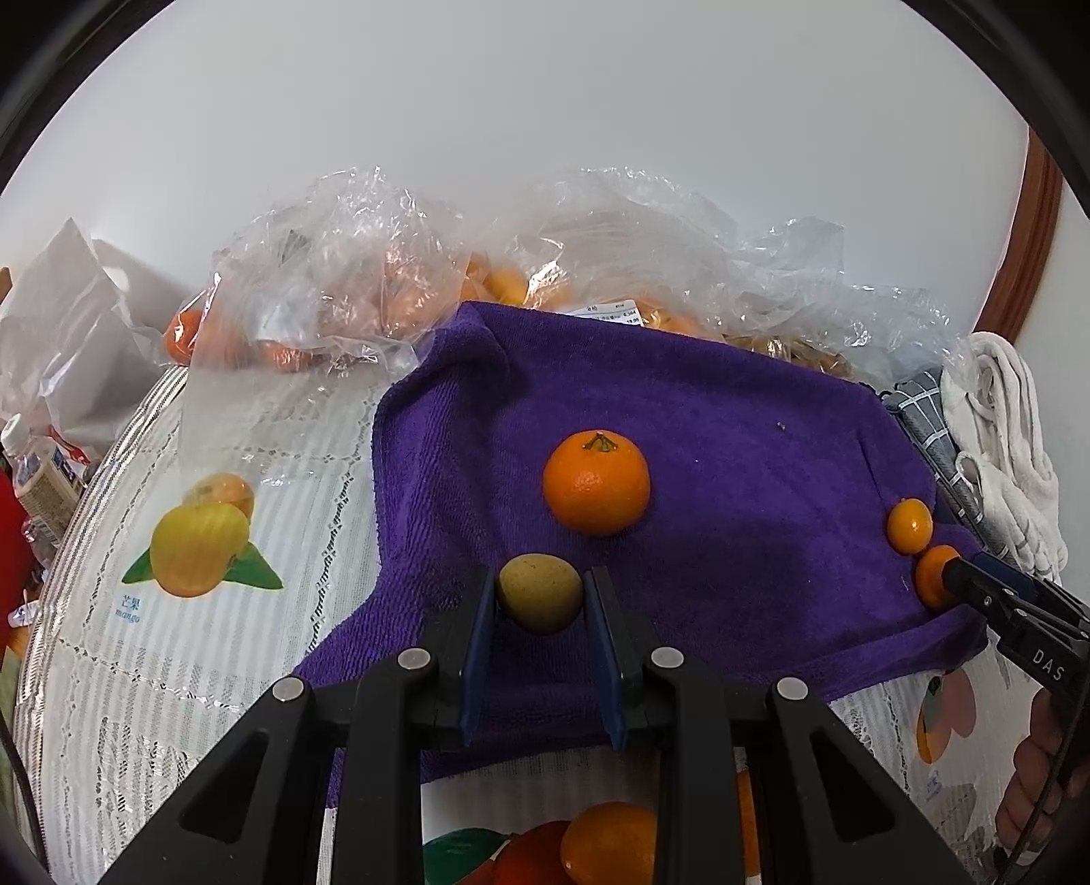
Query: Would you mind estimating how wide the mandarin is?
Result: Approx. 4.2 centimetres
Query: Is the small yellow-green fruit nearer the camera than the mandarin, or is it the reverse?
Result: The small yellow-green fruit
